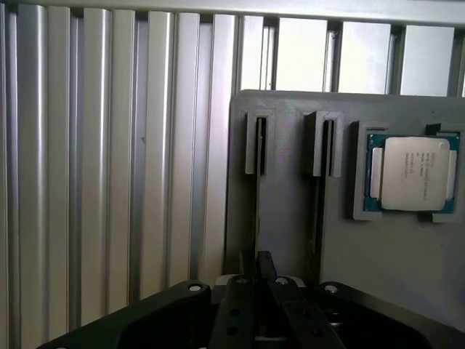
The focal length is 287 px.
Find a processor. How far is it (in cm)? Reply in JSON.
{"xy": [410, 173], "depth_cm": 16.3}
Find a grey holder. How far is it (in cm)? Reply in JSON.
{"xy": [287, 211], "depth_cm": 17.9}
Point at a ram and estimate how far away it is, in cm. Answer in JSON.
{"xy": [258, 191], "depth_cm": 16.9}
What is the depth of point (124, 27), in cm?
17.6
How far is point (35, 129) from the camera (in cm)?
18.1
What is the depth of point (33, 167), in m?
0.183
